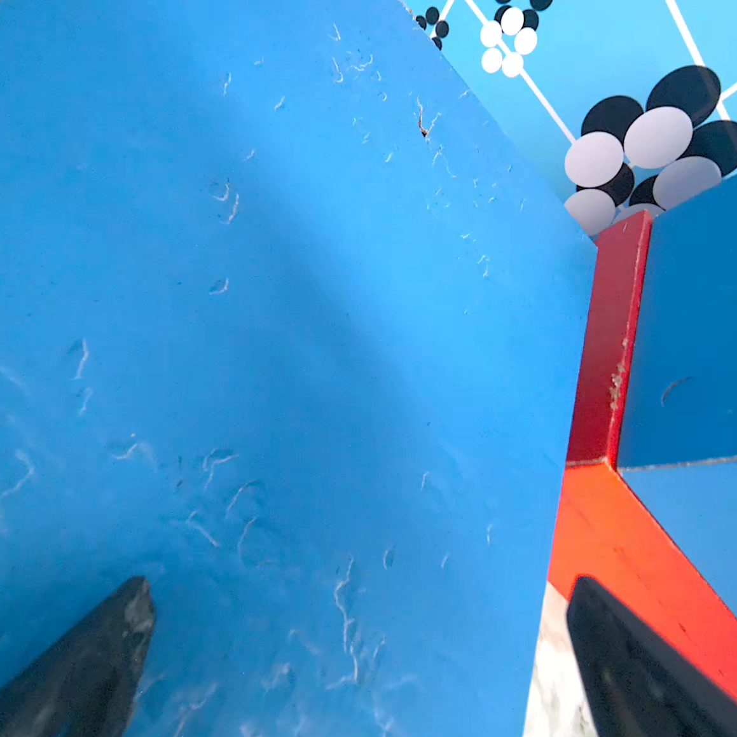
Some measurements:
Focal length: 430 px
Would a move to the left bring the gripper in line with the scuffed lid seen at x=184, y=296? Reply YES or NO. YES.
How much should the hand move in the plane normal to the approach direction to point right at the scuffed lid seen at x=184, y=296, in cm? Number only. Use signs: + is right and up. (-5.3, 4.4)
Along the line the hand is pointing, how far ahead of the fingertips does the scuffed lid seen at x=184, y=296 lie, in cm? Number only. 6.7
